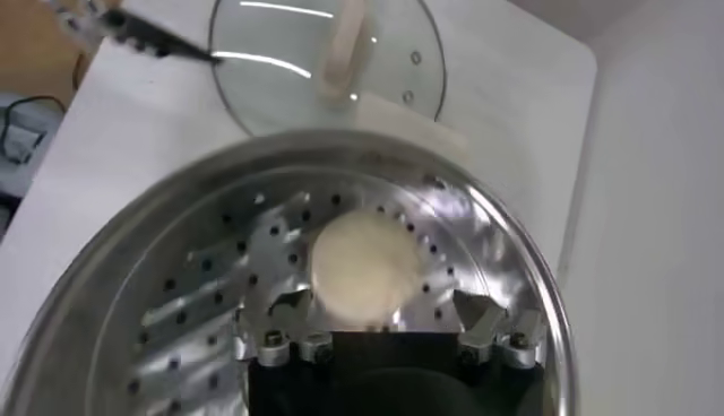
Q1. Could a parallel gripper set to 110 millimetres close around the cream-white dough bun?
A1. yes

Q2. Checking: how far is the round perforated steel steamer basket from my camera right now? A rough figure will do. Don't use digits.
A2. two hundred forty-five millimetres

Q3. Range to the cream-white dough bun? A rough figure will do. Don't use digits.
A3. two hundred thirty-three millimetres

